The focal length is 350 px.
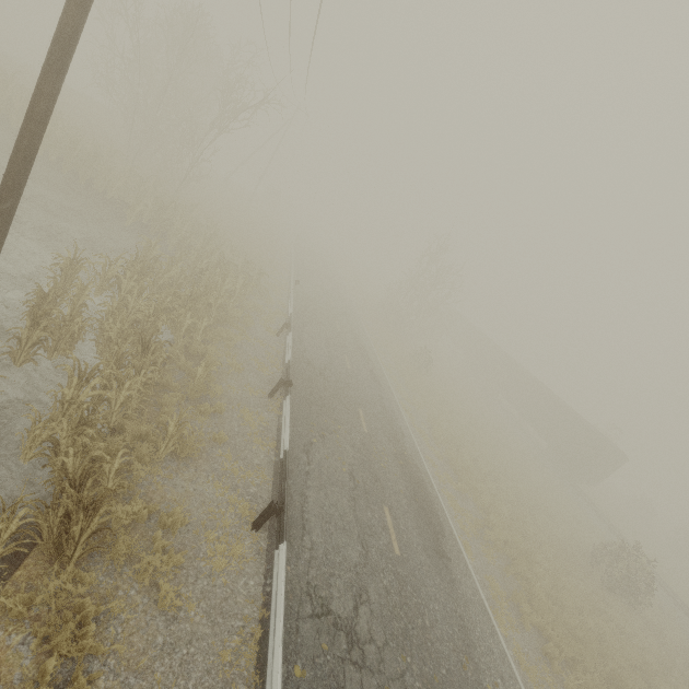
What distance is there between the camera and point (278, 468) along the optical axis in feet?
30.9

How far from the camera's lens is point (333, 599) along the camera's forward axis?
7230 mm

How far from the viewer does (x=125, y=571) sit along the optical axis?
554cm

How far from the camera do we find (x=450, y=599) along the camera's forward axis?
9480 millimetres

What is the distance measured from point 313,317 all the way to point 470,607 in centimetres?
1599

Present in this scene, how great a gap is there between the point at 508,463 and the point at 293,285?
67.0 ft

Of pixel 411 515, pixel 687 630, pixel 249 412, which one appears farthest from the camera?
pixel 687 630

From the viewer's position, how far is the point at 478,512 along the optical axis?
51.3ft

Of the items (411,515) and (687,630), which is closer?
(411,515)

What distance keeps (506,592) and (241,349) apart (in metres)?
12.7

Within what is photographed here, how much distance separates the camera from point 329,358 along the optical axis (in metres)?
18.0

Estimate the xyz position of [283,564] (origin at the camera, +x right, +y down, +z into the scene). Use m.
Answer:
(-1.09, 3.96, 6.31)

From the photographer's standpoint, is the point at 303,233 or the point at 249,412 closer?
the point at 249,412

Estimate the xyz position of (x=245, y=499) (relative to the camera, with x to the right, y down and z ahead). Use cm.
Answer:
(-229, 357, 809)

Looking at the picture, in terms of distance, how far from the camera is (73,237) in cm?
1257

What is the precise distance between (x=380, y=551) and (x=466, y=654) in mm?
2885

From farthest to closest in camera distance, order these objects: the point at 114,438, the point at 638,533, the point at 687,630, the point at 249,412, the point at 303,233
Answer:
the point at 303,233
the point at 638,533
the point at 687,630
the point at 249,412
the point at 114,438

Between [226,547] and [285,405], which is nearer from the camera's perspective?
[226,547]

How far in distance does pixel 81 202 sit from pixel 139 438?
1304cm

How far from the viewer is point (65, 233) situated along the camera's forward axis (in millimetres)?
12441
